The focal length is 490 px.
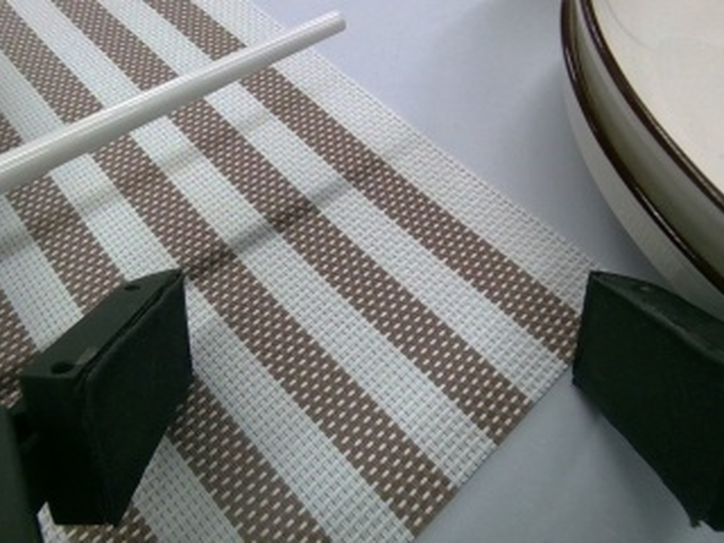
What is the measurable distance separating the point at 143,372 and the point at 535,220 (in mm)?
92

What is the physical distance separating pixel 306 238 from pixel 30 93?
0.095 m

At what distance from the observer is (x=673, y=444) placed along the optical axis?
0.227ft

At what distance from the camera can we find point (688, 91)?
0.127 meters

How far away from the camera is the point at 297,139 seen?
13.0cm

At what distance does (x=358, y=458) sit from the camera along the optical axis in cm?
9.2

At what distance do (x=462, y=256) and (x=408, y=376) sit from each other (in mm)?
31

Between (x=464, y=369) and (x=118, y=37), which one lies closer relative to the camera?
(x=464, y=369)

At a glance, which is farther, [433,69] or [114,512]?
[433,69]

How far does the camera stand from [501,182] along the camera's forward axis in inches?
4.94

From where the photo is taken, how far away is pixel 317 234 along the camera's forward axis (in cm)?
11.6

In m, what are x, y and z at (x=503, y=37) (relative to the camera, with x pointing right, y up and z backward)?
(0.044, 0.072, -0.153)

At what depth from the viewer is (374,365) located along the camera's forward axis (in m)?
0.101

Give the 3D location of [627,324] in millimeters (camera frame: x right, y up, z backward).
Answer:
(41, -8, -77)

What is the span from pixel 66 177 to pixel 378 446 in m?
0.101

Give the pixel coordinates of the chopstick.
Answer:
(102,125)

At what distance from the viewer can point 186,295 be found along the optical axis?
107mm

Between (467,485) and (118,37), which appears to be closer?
(467,485)
